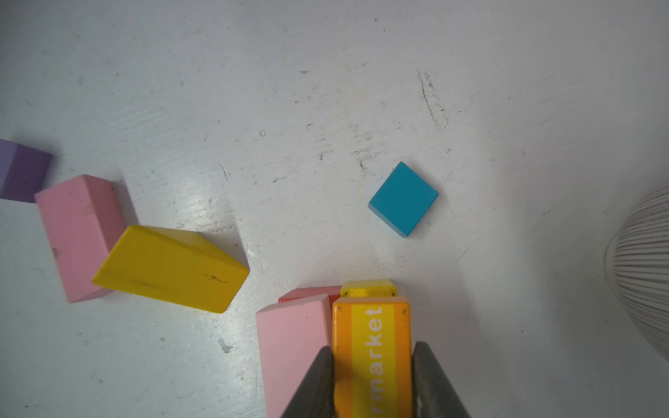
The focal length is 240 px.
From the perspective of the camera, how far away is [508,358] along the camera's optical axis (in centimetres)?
12.7

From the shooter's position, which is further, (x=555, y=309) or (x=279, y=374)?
(x=555, y=309)

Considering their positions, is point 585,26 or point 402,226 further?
point 585,26

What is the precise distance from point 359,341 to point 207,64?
18.6cm

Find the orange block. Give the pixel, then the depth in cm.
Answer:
[370, 386], 7.4 cm

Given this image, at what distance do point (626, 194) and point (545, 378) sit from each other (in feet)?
0.403

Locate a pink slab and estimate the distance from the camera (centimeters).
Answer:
(293, 344), 10.4 centimeters

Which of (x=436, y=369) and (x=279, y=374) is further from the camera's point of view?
(x=279, y=374)

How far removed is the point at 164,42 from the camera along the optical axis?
0.183 metres

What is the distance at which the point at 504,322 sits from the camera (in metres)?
0.130

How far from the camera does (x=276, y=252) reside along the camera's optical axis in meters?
0.152

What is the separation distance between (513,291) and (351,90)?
0.513ft

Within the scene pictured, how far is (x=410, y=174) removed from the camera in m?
0.135

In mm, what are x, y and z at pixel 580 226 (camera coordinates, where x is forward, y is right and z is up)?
(134, 156, -9)

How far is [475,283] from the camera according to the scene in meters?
0.135

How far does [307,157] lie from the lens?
0.524 feet

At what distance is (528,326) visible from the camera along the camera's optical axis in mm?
128

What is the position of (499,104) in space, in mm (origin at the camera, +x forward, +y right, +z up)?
(152, 110, 66)

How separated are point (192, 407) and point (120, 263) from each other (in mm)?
87
